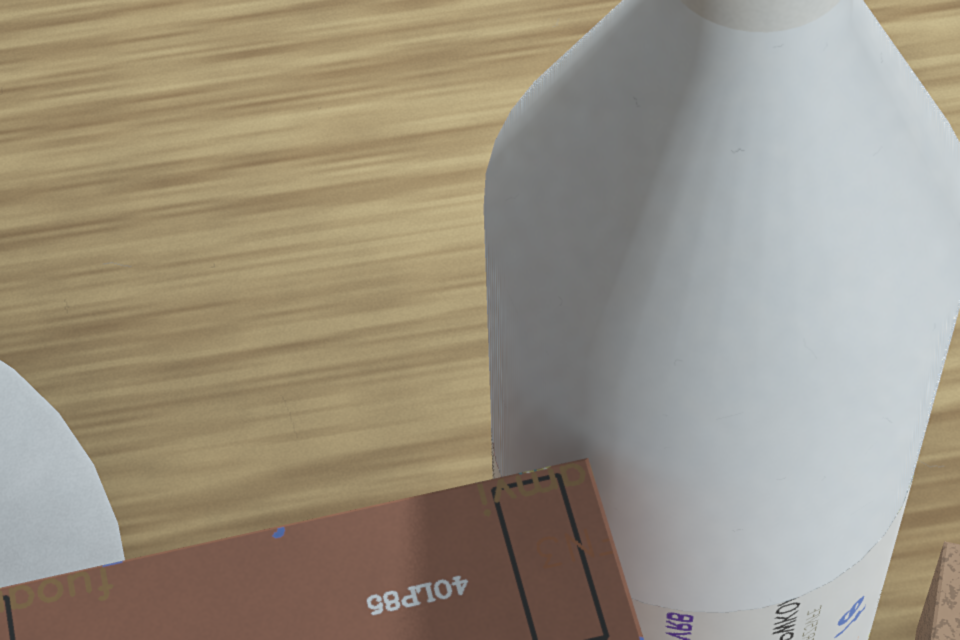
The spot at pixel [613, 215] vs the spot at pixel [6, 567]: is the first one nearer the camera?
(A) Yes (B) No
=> (A) Yes
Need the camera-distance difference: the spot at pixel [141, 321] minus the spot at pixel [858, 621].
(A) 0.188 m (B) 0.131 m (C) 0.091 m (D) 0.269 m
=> (A) 0.188 m
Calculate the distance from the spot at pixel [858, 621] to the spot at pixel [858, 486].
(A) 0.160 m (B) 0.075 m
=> (B) 0.075 m
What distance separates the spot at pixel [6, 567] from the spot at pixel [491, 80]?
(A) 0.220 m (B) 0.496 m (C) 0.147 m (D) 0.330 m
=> (A) 0.220 m
